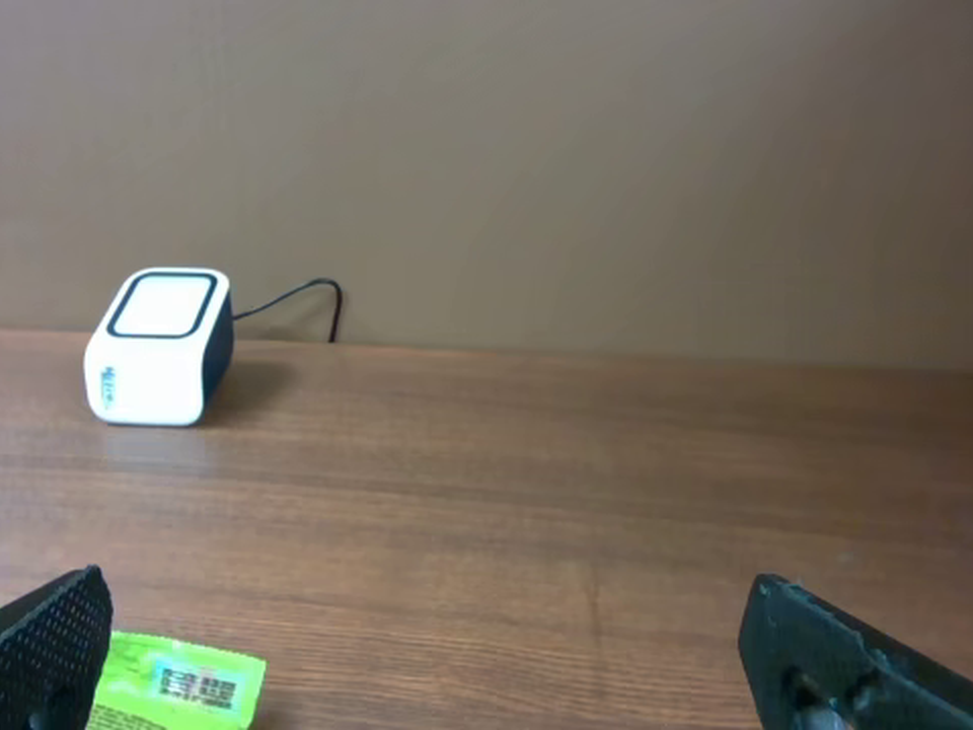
**In the approach direction, what's the distance between the fingertips and the green pack seen at column 177, row 686 (cm)? Round it.**
roughly 12 cm

**to point at the green pack seen at column 177, row 686 how must the gripper move in left right and up down
Report lengths in cm. Round it.**
left 10 cm; down 16 cm

